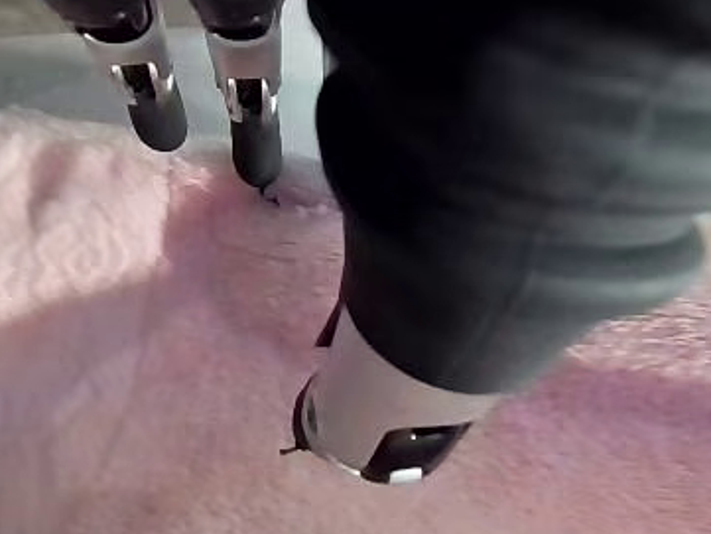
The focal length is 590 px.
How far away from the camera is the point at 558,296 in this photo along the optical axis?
0.062 m

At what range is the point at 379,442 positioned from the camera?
0.333 feet

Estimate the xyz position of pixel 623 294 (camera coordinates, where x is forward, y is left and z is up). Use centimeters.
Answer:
(6.3, -2.7, -0.3)

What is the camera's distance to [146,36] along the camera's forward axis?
14.5 centimetres

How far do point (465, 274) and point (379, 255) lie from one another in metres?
0.010

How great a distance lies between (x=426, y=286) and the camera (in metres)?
0.065

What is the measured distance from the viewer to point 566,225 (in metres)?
0.055

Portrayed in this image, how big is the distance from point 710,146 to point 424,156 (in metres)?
0.023

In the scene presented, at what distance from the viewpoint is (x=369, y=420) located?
9.4 centimetres

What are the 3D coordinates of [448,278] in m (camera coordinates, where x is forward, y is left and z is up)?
(0.062, -0.010, -0.001)

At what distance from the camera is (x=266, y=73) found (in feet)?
0.569

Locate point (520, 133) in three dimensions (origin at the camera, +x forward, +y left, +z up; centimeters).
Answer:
(4.9, -1.3, 1.1)

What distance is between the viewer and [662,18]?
4.2 centimetres

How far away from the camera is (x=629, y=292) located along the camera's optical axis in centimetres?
6.3
